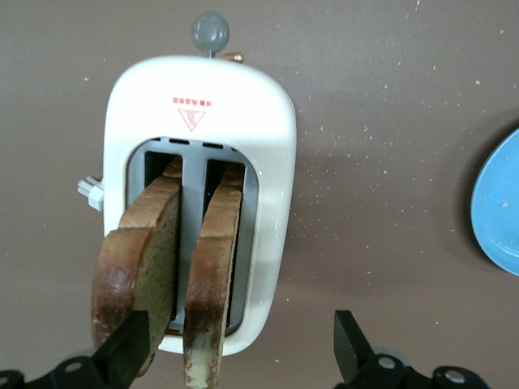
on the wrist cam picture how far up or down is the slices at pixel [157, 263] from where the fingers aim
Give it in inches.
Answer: Up 0.8 inches
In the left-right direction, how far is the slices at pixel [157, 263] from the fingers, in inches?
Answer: Left 2.0 inches
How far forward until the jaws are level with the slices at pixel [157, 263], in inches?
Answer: About 0.9 inches
